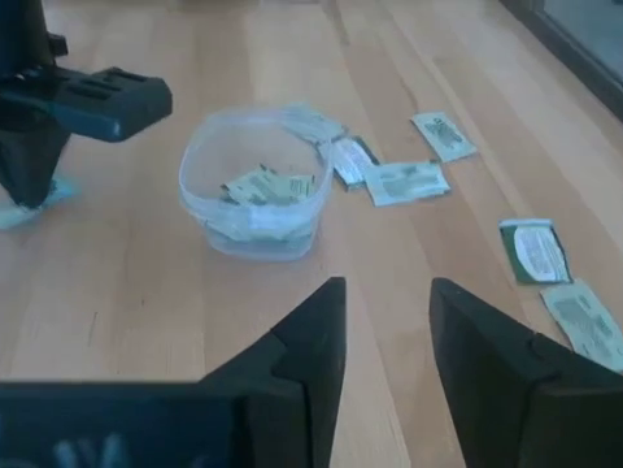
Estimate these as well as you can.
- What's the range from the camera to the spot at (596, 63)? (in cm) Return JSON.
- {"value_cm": 40.8}
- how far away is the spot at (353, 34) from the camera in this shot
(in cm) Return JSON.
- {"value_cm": 45.5}
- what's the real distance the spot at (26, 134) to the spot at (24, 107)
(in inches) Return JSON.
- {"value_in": 1.0}
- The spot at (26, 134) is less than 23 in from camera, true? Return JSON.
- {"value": true}
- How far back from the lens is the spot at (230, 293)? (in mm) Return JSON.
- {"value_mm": 254}
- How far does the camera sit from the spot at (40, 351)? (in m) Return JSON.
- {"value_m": 0.233}
